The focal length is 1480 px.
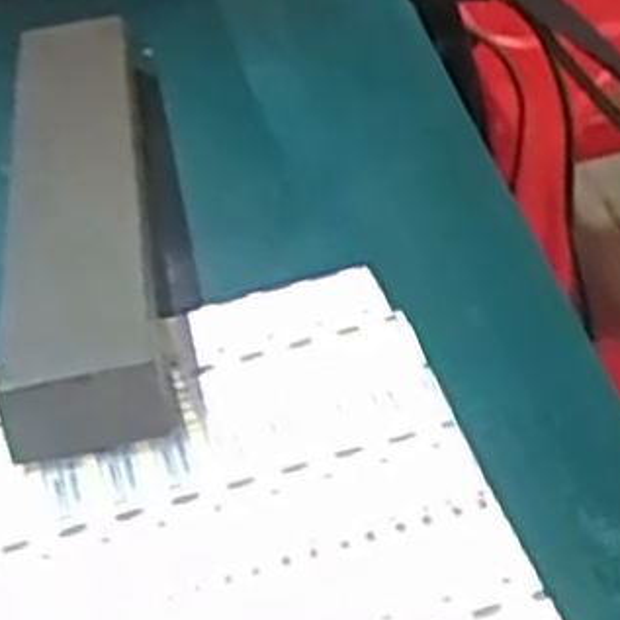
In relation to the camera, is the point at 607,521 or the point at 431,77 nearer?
the point at 607,521

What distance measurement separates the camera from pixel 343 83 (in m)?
0.447

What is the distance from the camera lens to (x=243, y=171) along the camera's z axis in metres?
0.407

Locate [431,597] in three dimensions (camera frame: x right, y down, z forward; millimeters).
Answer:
(21, 50, 261)

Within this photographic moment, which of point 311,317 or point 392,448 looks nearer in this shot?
point 392,448

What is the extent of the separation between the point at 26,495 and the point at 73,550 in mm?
19

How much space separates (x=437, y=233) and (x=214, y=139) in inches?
3.24

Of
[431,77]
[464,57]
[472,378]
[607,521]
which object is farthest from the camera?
[464,57]

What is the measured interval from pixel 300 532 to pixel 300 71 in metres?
0.212

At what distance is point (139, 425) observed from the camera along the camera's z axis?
29.9cm

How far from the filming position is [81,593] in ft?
0.898

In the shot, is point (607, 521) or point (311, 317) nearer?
point (607, 521)

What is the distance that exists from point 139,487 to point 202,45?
0.218 metres

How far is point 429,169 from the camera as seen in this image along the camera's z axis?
0.398 m

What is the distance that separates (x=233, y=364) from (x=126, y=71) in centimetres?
14.2

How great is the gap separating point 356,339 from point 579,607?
8.3 cm

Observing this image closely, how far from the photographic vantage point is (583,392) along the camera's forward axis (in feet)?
1.040

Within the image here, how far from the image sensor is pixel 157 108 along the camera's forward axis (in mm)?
426

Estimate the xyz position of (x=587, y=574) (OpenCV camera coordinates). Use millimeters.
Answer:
(51, 48, 272)

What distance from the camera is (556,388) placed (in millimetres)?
318

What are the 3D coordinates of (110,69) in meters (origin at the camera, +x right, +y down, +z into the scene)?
(-0.058, -0.070, 0.429)

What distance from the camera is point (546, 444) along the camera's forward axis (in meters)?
0.306

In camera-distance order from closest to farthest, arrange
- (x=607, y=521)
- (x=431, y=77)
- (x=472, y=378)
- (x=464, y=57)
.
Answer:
(x=607, y=521)
(x=472, y=378)
(x=431, y=77)
(x=464, y=57)
